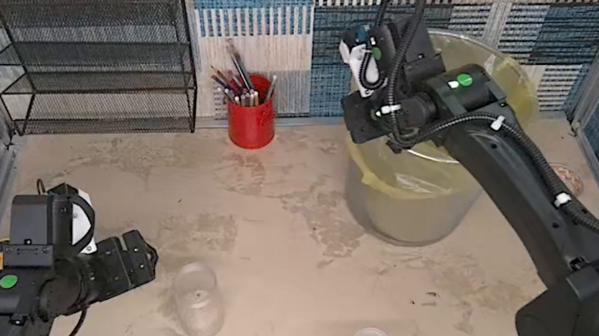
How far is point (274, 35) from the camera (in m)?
1.124
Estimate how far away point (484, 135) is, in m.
0.585
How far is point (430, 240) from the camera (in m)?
1.037
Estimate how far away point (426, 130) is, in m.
0.644
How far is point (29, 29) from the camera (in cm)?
109.8
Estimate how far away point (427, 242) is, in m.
1.044
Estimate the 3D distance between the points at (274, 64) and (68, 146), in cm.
43.9
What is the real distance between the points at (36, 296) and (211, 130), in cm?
71.5
